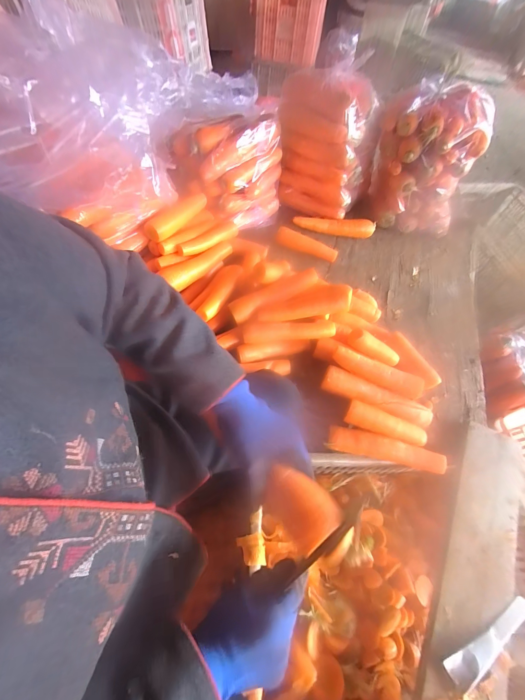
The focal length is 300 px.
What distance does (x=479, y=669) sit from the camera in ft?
1.264

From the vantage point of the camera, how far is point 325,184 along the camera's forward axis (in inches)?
32.43

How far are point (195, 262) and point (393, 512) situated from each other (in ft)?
2.189

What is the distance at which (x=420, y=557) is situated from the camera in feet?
1.801

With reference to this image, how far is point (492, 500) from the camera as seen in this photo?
49.8 centimetres

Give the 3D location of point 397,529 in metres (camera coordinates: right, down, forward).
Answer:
(0.258, 0.345, 0.573)

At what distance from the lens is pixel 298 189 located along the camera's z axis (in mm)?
890

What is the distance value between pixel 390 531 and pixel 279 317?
464 mm

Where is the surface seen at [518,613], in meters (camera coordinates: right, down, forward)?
(0.365, 0.376, 0.426)

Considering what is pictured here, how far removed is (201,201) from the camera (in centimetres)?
73.6

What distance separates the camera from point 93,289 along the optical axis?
257 mm

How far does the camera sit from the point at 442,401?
2.022 ft

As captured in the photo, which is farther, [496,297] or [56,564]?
[496,297]

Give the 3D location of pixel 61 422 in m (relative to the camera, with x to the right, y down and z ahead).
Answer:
(-0.127, 0.046, 0.188)

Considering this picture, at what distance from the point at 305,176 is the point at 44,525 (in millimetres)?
950

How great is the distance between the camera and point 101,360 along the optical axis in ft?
0.825

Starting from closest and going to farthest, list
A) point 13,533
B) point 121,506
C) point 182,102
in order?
point 13,533
point 121,506
point 182,102

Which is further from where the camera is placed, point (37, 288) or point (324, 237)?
point (324, 237)

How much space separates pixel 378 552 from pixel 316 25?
248.8 cm

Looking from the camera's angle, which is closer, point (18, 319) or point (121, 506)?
point (18, 319)

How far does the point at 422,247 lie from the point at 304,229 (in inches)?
13.48

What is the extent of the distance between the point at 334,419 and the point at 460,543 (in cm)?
26.4

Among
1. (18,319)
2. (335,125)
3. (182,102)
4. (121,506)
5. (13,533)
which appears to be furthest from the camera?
(182,102)
